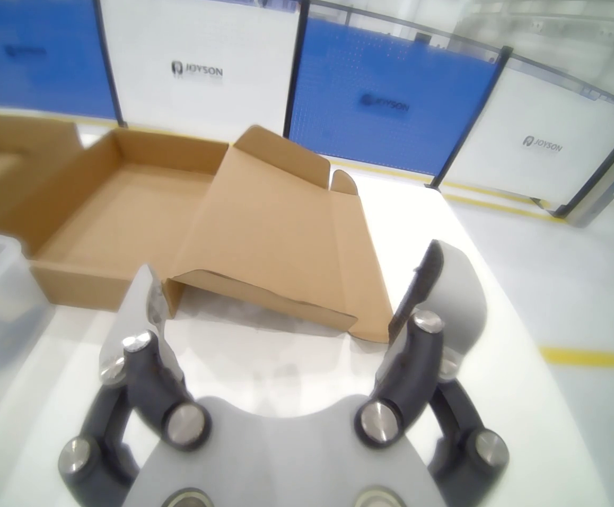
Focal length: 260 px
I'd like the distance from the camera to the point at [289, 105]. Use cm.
207.2cm
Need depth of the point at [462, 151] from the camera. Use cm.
239.9cm
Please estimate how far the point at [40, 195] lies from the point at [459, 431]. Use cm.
46.1cm
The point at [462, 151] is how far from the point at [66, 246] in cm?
288.7cm
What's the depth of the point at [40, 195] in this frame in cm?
28.9cm
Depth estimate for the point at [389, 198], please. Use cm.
55.6cm
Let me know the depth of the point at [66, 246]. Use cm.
30.7cm
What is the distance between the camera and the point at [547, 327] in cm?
160.4cm
